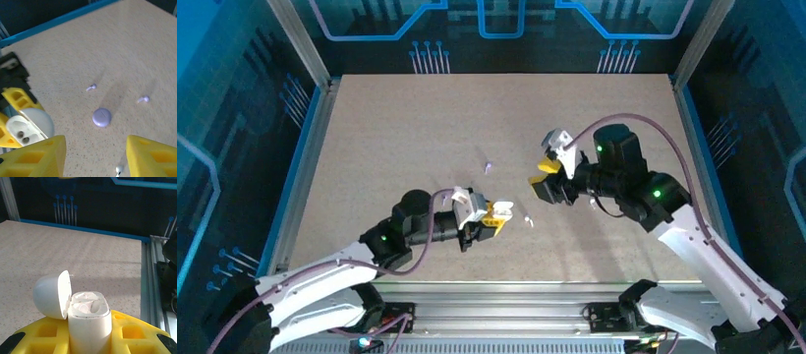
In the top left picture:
[request] What's the lilac round puck-like case at x=101, y=117's width in cm? Leave out the unit.
[reply] 4.8
[request] Is the white earbud at x=118, y=170 or is the lilac round puck-like case at x=101, y=117 the farther one from the camera?
[reply] lilac round puck-like case
[request] Calculate the distance from the lilac round puck-like case at x=101, y=117 to the white earbud at x=118, y=170. Give it in cm. Leave out the unit.
[reply] 12.4
